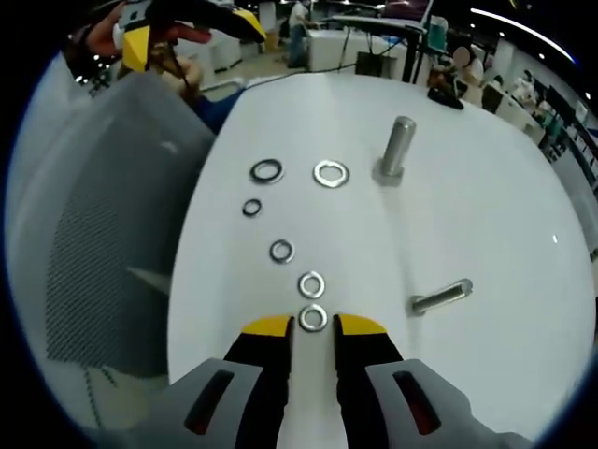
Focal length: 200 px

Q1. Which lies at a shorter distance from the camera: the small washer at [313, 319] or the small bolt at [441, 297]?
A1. small bolt

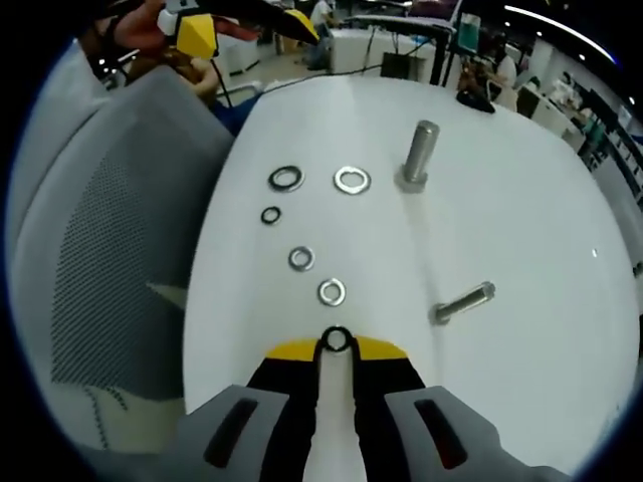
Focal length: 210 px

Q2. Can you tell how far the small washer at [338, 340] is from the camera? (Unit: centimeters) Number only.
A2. 12.6

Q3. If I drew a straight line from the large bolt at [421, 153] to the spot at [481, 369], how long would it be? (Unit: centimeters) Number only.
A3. 17.8

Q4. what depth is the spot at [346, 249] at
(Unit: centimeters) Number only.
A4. 15.9

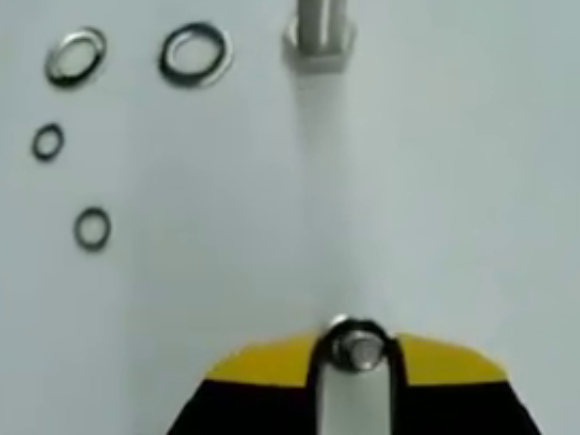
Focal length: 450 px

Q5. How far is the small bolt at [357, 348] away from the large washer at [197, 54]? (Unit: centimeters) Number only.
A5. 14.6

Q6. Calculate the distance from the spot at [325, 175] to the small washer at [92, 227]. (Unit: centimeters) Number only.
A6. 10.0

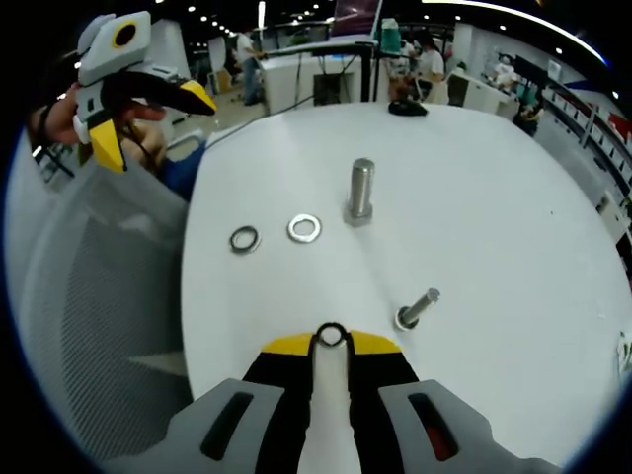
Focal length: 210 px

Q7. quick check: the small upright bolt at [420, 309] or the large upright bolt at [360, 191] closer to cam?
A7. small upright bolt

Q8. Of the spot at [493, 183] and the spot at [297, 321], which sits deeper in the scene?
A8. spot at [493, 183]

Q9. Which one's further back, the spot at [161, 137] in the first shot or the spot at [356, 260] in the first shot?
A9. spot at [161, 137] in the first shot

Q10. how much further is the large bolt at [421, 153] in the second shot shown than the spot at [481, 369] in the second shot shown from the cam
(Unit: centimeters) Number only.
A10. 4.7

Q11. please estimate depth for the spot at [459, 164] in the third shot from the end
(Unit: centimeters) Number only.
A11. 21.0

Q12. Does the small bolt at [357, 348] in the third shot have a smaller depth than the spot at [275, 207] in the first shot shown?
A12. Yes.

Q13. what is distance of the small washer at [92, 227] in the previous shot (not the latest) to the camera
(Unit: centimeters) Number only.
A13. 17.8

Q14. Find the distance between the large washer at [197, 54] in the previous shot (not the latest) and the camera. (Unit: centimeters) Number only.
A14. 19.7

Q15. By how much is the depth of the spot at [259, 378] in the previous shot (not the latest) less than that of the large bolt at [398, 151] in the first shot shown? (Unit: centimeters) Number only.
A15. 5.9

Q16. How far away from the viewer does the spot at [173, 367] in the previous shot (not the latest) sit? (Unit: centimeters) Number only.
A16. 16.4

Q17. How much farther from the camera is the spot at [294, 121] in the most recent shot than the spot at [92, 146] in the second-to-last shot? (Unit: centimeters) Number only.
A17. 20.2

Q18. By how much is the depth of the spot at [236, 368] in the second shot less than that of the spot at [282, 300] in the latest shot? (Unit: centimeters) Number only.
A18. 5.2

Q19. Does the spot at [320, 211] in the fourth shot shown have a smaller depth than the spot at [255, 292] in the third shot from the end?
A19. No.

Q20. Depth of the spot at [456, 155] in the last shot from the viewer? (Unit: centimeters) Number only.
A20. 30.1

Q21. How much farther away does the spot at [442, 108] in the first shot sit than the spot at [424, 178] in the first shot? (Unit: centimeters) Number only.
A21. 11.5

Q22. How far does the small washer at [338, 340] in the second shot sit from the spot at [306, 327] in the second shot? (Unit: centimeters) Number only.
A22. 2.3

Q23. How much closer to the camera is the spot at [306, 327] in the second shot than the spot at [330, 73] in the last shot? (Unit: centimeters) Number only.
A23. 144.2

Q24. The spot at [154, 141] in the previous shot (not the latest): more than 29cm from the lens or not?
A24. No.

